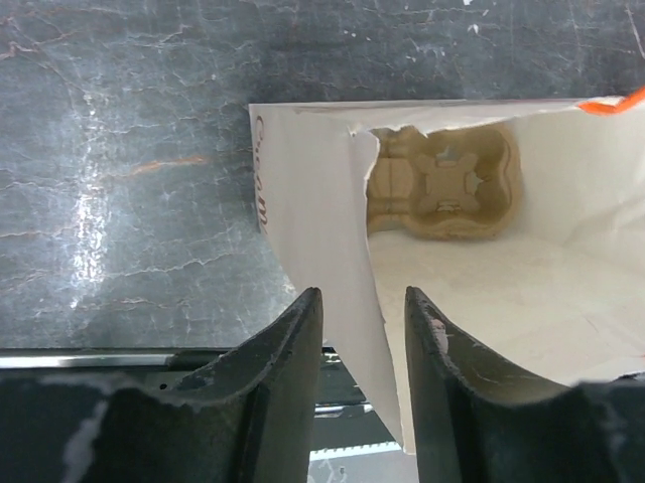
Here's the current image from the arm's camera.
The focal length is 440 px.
* **nearest pick (point <597, 350>, point <79, 276>):** point <597, 350>
* **camera-to-point <132, 248> distance:** 36.3 cm
* **point-to-point distance point <78, 286>–point <221, 279>:** 10.7 cm
* **depth of point <413, 97>:** 39.9 cm
* **point <78, 286> distance to camera:** 35.8 cm
* **Distance (point <597, 350>, point <79, 276>):** 36.0 cm
* **point <157, 351> observed depth:** 39.1 cm
* **point <221, 279> observed depth:** 39.1 cm
